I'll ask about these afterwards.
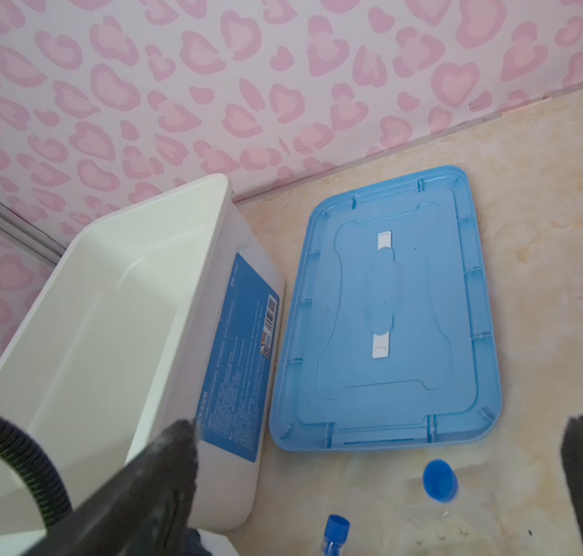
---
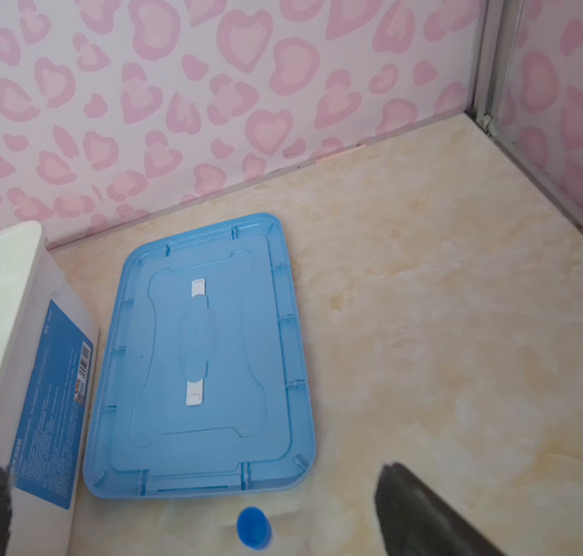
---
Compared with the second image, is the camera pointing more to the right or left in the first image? Left
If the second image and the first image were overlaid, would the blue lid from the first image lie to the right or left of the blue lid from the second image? Right
